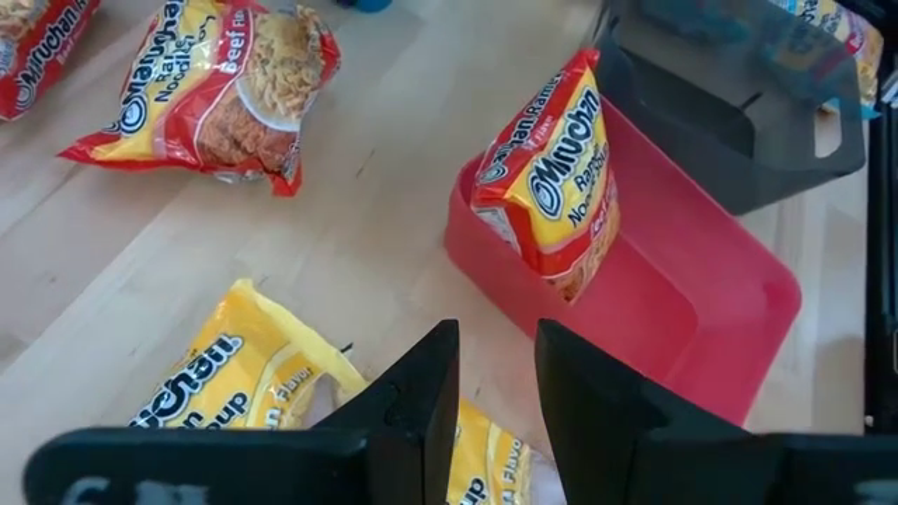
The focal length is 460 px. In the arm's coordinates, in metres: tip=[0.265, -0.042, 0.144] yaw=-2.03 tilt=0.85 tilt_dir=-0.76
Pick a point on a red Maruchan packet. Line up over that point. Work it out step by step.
Red Maruchan packet: at (42, 23)
Where the gripper would land: (381, 412)
Gap right in the picture ≈ -0.195 m
Gap up in the picture ≈ 0.179 m
Picture right, in the arm's axes = (cos(yaw), sin(yaw)) = (cos(-2.03), sin(-2.03)) = (-0.443, -0.896)
Picture up, in the arm's axes = (-sin(yaw), cos(yaw)) = (0.896, -0.443)
Move = gap right × picture right + gap up × picture up = -0.195 × (-0.443, -0.896) + 0.179 × (0.896, -0.443) = (0.247, 0.095) m
New position = tip + move = (0.265, -0.042) + (0.247, 0.095) = (0.512, 0.053) m
Length of the move = √(0.247² + 0.095²) = 0.265 m
Lined up to begin with (within 0.02 m)? 0.265 ≥ 0.02, so no
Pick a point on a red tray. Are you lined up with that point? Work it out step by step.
Red tray: at (688, 306)
Where the gripper would land: (381, 412)
Gap right in the picture ≈ 0.209 m
Gap up in the picture ≈ 0.079 m
Picture right, in the arm's axes = (cos(yaw), sin(yaw)) = (cos(-2.03), sin(-2.03)) = (-0.443, -0.896)
Picture up, in the arm's axes = (-sin(yaw), cos(yaw)) = (0.896, -0.443)
Move = gap right × picture right + gap up × picture up = 0.209 × (-0.443, -0.896) + 0.079 × (0.896, -0.443) = (-0.022, -0.222) m
New position = tip + move = (0.265, -0.042) + (-0.022, -0.222) = (0.243, -0.264) m
Length of the move = √((-0.022)² + (-0.222)²) = 0.223 m
Lined up (within 0.02 m)? 0.223 ≥ 0.02, so no
